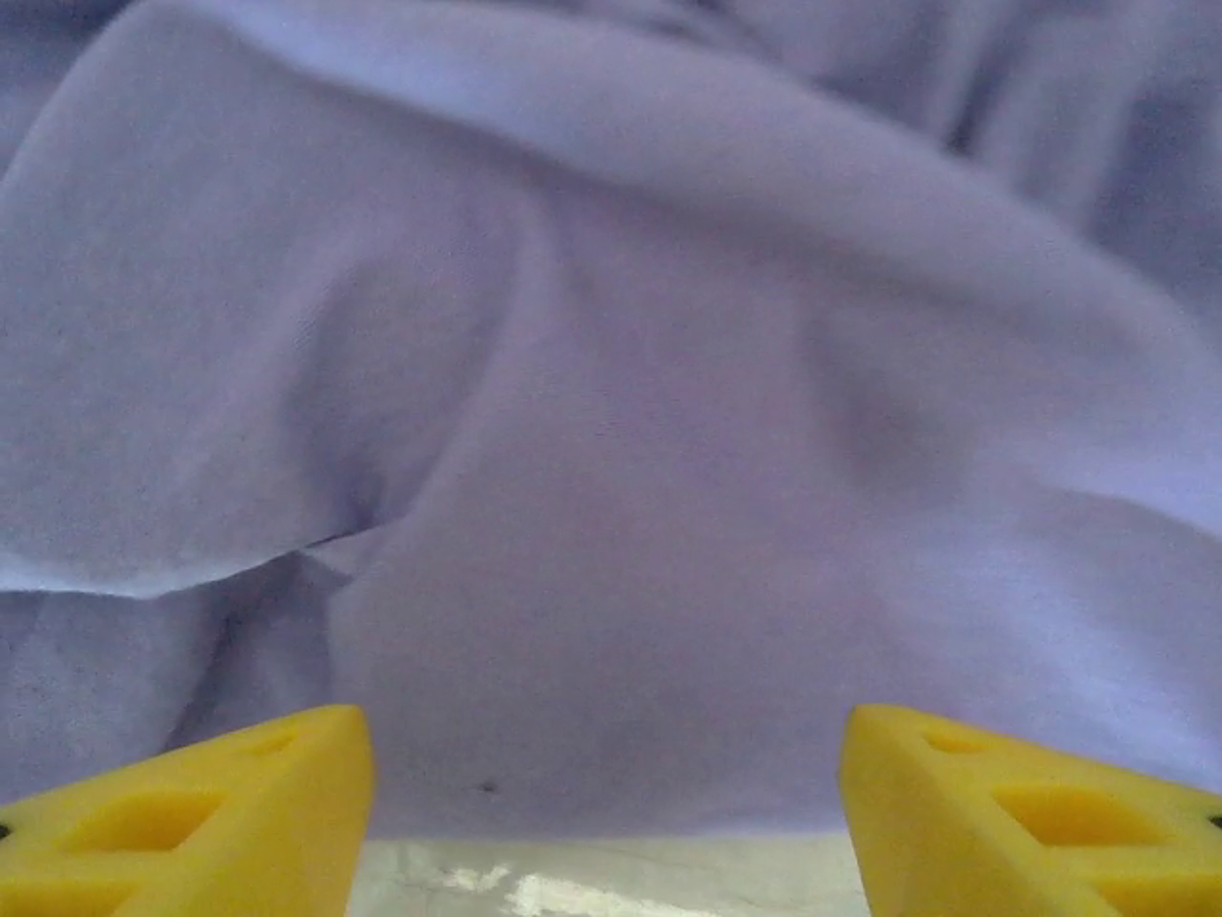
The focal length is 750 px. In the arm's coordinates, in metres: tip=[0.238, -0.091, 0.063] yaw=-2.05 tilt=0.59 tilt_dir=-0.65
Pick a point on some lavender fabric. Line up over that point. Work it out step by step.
Lavender fabric: pixel (604, 392)
Where the gripper would land: (574, 680)
Offset right in the image ~ 0.005 m
Offset up in the image ~ 0.055 m
Image right, in the arm's axes = (cos(yaw), sin(yaw)) = (cos(-2.05), sin(-2.05)) = (-0.461, -0.887)
Image up, in the arm's axes = (-sin(yaw), cos(yaw)) = (0.887, -0.461)
Move = offset right * image right + offset up * image up = 0.005 * (-0.461, -0.887) + 0.055 * (0.887, -0.461) = (0.046, -0.030) m
Goal = tip + move = (0.238, -0.091) + (0.046, -0.030) = (0.284, -0.121) m
Distance to move = sqrt(0.046**2 + (-0.030)**2) = 0.055 m
Lined up before the move (within 0.02 m)? 0.055 >= 0.02, so no
